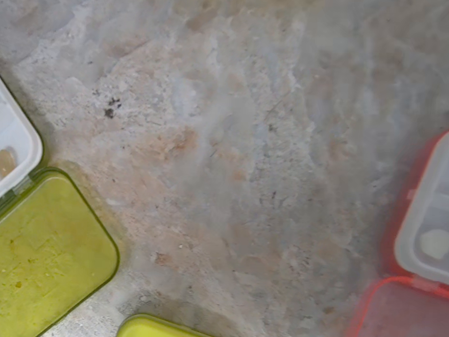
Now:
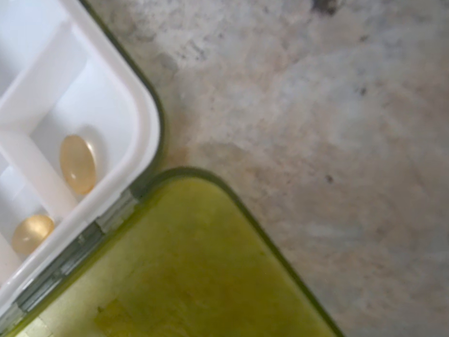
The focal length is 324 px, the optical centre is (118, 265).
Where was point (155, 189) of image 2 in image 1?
[41, 177]
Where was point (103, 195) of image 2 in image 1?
[15, 176]
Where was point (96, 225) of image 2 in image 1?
[11, 191]
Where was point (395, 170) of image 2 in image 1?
[136, 178]
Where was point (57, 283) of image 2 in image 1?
out of view
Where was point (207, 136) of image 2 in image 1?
[66, 158]
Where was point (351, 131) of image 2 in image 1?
[120, 162]
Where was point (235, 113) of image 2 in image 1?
[78, 150]
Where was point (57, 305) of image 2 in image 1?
out of view
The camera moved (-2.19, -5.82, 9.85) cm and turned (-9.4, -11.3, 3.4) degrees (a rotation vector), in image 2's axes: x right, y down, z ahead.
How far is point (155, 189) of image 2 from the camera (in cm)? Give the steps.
Match in image 1: (41, 177)
Lens distortion: small, but non-square pixels can throw off triangulation
Estimated depth ≈ 9.3 cm
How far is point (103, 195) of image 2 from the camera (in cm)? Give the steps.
Match in image 1: (15, 176)
Lens distortion: small, but non-square pixels can throw off triangulation
Estimated depth ≈ 8.7 cm
